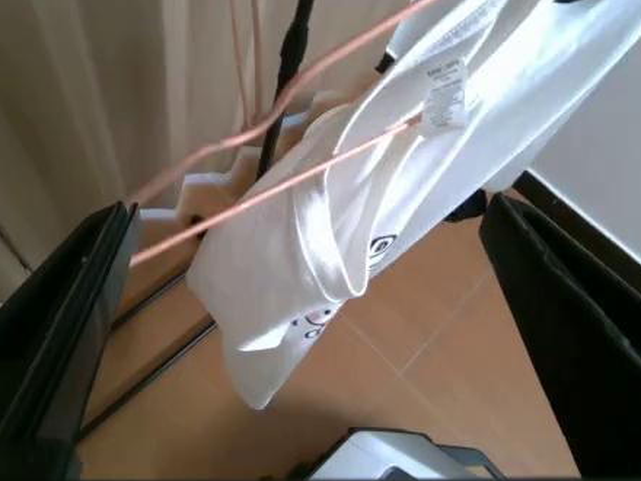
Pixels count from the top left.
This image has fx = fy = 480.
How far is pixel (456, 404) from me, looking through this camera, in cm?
Roughly 136.1cm from the viewpoint.
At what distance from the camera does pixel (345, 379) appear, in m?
I'd say 1.285m.
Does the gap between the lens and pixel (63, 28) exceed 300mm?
Yes
